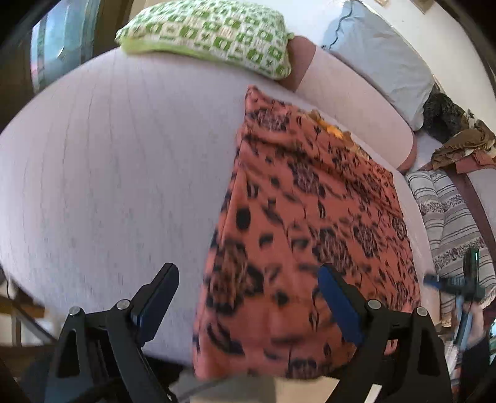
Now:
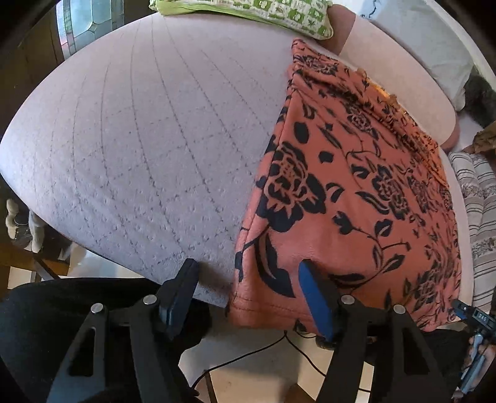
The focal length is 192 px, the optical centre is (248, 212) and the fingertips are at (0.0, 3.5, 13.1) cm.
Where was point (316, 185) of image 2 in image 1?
[255, 272]
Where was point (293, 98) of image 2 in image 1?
[238, 178]
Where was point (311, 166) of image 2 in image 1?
[250, 254]
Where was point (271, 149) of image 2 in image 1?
[215, 246]
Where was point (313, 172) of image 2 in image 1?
[252, 260]
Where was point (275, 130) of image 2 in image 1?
[218, 221]
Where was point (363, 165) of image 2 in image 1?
[304, 235]
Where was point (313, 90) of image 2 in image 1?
[260, 158]
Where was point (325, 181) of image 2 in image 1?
[263, 265]
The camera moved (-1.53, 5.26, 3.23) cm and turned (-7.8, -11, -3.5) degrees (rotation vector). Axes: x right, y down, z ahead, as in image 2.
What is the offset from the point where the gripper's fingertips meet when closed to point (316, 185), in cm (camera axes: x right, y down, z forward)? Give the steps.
Same point in image 1: (255, 272)
Lens distortion: small
With the camera's turn undone = (255, 272) rotated by (7.8, 11, 3.5) degrees = (289, 247)
Disparity in y = 247 - 185 = 62 px
Pixels from centre = 247 - 212 = 35 px
Depth = (focal length * move down - pixels from centre * move ahead) / disparity = (192 * 5.26 - 35 * 3.23) / 62 = (1009.92 - 113.05) / 62 = 896.87 / 62 = 14.5 cm
Right of the camera: about 5.4 cm
Down from the camera: about -2.1 cm
Offset = (right, down, depth) - fingertips = (5.4, -2.1, 14.5) - (0.0, 3.5, 13.1) = (5.4, -5.6, 1.4) cm
If I closed now, would that point be between the fingertips? no
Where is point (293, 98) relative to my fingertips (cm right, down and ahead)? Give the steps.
Same point in image 1: (238, 178)
Lens distortion: too large to triangulate
Depth by eye: about 17.4 cm
Right of the camera: about 4.8 cm
Down from the camera: about -12.1 cm
Offset = (right, down, depth) - fingertips = (4.8, -12.1, 17.4) - (0.0, 3.5, 13.1) = (4.8, -15.6, 4.3) cm
If I closed now, would that point be between the fingertips? no
